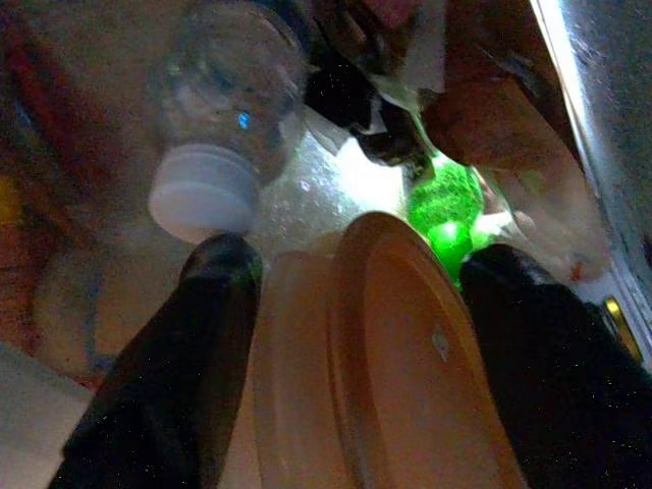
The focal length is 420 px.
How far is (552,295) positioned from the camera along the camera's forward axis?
0.245 ft

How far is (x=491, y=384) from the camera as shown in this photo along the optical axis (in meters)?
0.085

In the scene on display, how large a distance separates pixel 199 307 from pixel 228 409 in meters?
0.020

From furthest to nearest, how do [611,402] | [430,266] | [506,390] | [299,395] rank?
[430,266] → [299,395] → [506,390] → [611,402]

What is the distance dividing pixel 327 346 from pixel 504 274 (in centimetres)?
4.8

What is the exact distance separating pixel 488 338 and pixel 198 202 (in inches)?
2.90

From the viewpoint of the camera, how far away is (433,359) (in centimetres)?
19.9

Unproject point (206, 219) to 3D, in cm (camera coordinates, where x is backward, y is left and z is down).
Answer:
(-10.5, 3.1, -0.6)

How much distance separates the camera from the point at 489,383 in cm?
8.7

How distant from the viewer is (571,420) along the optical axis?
0.062m

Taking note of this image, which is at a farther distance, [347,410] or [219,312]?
[347,410]

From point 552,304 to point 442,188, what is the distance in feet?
0.993

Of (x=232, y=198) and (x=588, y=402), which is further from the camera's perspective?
(x=232, y=198)

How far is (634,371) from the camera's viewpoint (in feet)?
0.200

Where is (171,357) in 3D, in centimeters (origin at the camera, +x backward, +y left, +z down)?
(-6.1, 2.3, 1.6)

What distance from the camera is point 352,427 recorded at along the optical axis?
0.101 m

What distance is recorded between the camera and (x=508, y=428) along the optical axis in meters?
0.078

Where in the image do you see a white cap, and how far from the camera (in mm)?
(205, 194), 102 mm
